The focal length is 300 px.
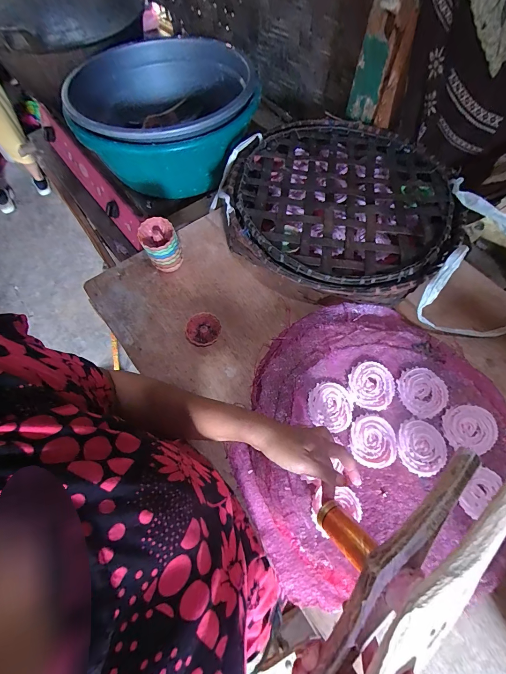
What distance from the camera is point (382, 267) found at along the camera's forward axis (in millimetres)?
510

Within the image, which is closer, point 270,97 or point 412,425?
point 412,425

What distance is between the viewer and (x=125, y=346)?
546mm

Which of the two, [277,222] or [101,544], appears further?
[277,222]

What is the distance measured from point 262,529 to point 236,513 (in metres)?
0.064

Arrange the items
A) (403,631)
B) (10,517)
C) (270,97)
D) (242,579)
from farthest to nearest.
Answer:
(270,97) > (242,579) > (403,631) > (10,517)

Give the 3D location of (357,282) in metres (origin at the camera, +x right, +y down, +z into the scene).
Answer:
(0.170, -0.088, 0.494)

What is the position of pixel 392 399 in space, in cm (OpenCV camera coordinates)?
(22.5, 10.0, 49.0)

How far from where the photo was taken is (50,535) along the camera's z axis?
0.183m

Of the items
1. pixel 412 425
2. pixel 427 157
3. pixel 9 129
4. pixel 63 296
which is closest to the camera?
pixel 412 425

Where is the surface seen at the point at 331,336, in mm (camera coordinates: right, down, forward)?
(137, 0, 531)

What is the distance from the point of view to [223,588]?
0.853ft

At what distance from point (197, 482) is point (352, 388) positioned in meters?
0.298

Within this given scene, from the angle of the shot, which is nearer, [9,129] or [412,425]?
[412,425]

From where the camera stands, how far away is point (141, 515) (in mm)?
229

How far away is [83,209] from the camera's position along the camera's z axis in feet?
3.321

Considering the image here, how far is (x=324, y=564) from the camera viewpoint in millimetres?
406

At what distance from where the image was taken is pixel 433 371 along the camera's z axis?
1.657 feet

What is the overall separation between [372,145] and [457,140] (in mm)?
163

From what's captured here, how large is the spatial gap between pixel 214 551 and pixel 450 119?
776 mm

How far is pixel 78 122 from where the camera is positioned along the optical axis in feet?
2.051

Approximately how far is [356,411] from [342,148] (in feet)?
1.850

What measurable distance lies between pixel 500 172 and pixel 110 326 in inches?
29.76
